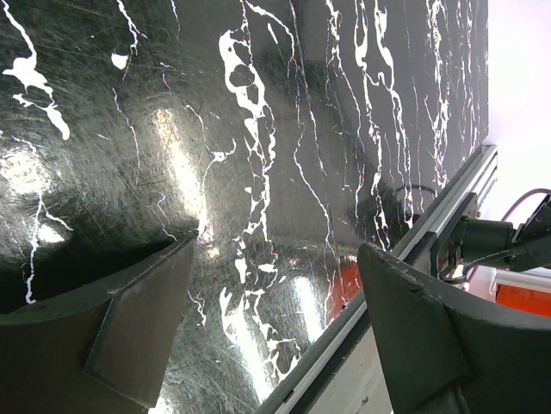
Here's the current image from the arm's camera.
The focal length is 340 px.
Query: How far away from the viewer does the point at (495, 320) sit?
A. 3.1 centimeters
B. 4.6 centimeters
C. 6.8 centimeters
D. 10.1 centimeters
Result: C
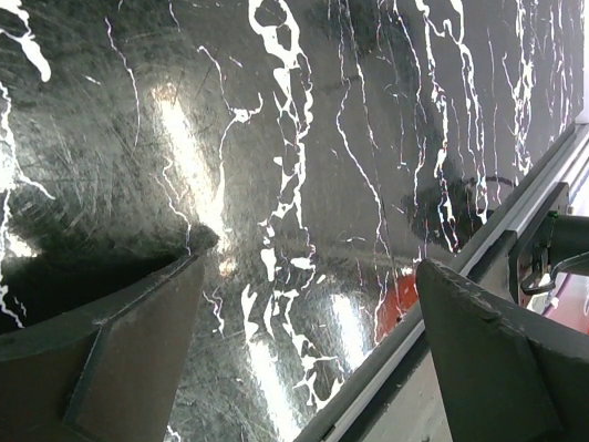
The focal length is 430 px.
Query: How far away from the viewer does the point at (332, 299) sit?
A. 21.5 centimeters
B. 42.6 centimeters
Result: A
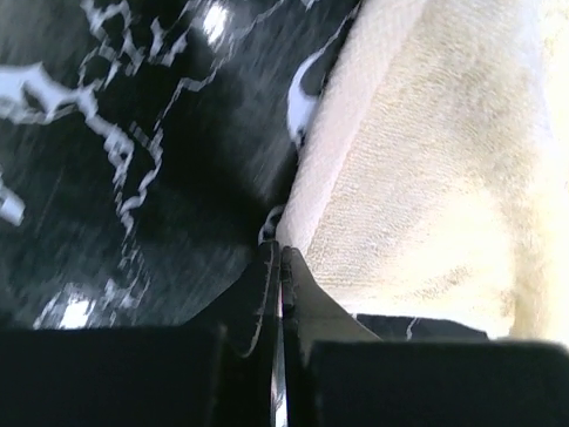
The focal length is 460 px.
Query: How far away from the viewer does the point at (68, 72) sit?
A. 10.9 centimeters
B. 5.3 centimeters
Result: A
